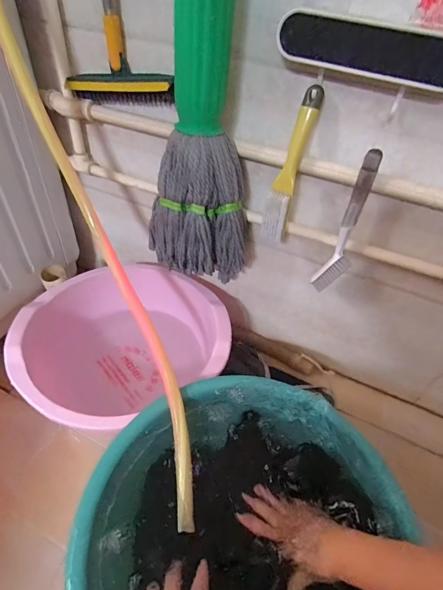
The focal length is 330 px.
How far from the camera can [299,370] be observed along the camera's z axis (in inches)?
31.29

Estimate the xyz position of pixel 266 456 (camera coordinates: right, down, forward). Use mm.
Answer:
(66, 237, 482)

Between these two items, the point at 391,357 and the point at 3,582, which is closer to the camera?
the point at 3,582

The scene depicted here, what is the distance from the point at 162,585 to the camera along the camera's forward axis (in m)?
0.381

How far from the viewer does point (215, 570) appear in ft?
1.312

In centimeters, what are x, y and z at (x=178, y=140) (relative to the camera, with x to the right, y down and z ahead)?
(-6.3, -22.8, 48.3)

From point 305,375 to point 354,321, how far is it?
0.591 ft

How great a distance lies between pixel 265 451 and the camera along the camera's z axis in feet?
1.595

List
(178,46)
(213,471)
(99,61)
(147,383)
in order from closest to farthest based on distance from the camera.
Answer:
1. (178,46)
2. (213,471)
3. (99,61)
4. (147,383)

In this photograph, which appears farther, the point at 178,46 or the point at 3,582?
the point at 3,582

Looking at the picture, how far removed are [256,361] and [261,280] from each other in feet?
0.677

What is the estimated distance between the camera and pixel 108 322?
0.754 m

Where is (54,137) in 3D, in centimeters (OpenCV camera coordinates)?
(-26.5, -25.1, 52.3)

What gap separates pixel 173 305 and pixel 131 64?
1.529ft

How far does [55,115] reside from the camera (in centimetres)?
62.7

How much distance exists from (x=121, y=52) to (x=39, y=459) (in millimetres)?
731

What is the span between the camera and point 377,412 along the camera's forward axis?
749mm

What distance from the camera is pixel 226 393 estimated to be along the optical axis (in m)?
0.539

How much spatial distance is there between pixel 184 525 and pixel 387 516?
268 millimetres

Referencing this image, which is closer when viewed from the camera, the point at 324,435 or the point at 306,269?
the point at 324,435

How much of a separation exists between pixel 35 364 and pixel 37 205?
31.9cm

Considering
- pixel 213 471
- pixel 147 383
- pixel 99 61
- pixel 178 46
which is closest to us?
pixel 178 46

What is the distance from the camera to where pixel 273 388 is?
0.552 meters
